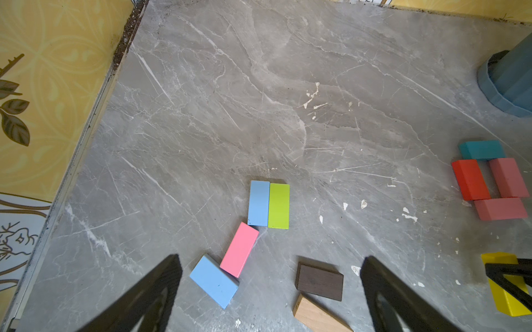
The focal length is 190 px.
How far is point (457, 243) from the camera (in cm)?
28.0
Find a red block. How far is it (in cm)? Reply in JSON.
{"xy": [473, 188], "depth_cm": 29.2}
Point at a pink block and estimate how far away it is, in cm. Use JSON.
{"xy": [242, 242], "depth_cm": 25.4}
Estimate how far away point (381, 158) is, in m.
0.315
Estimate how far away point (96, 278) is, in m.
0.249
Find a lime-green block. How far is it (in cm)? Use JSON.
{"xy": [279, 190], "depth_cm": 27.7}
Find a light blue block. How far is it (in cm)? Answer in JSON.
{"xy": [211, 278], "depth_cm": 24.1}
